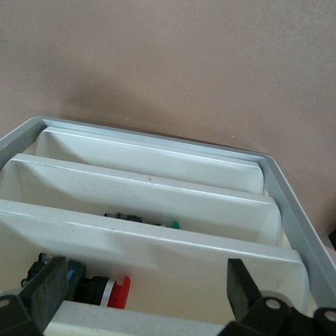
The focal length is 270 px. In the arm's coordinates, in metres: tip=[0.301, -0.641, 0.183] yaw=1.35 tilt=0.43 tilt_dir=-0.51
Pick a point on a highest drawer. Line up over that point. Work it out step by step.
Highest drawer: pixel (162, 326)
Spot straight below the gripper: (147, 273)
Gap right in the picture ≈ 0.013 m
Gap up in the picture ≈ -0.004 m
Picture right, in the arm's axes = (cos(yaw), sin(yaw)) = (cos(1.35), sin(1.35)) = (0.219, 0.976)
Picture up, in the arm's axes = (-sin(yaw), cos(yaw)) = (-0.976, 0.219)
Move = gap right × picture right + gap up × picture up = 0.013 × (0.219, 0.976) + (-0.004) × (-0.976, 0.219) = (0.007, 0.012) m
Target = tip + move = (0.301, -0.641) + (0.007, 0.012) = (0.308, -0.629) m
Length of the move = √(0.007² + 0.012²) = 0.014 m
Lined up already (within 0.02 m)? 0.014 < 0.02, so yes
